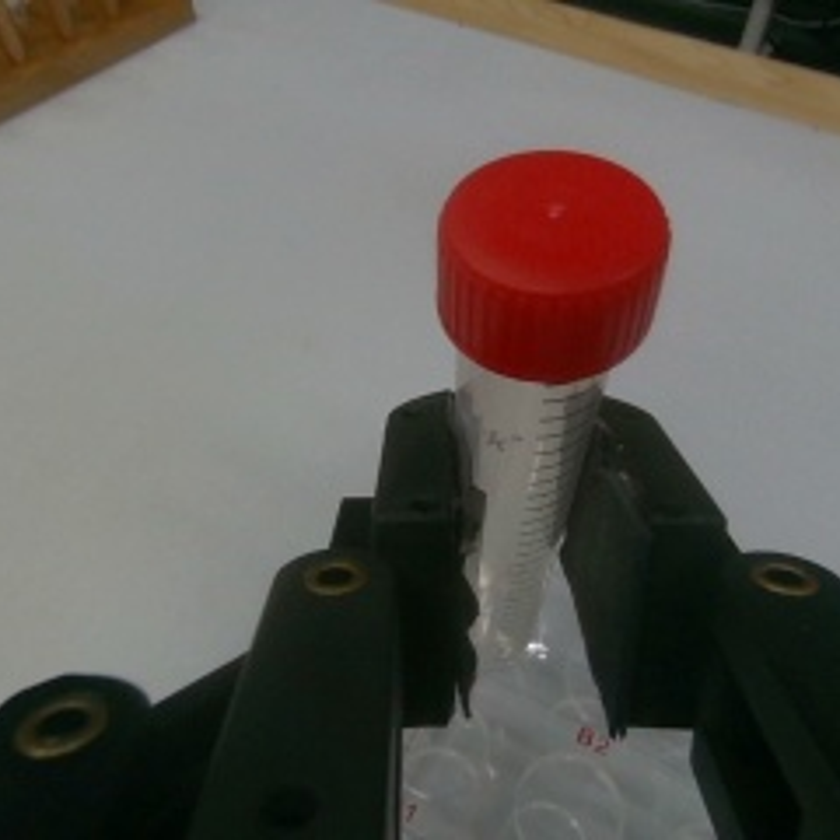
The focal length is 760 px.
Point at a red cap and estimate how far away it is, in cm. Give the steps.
Pixel: (551, 218)
Edges: (553, 152), (553, 383)
Size in the image = 383 - 152 = 231 px
Physical size ~ 1.8 cm
Depth = focal length * physical size / size in the image = 760 * 1.8 / 231 = 5.9 cm
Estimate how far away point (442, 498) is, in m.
0.08
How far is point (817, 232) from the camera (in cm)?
32.2
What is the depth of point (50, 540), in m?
0.23
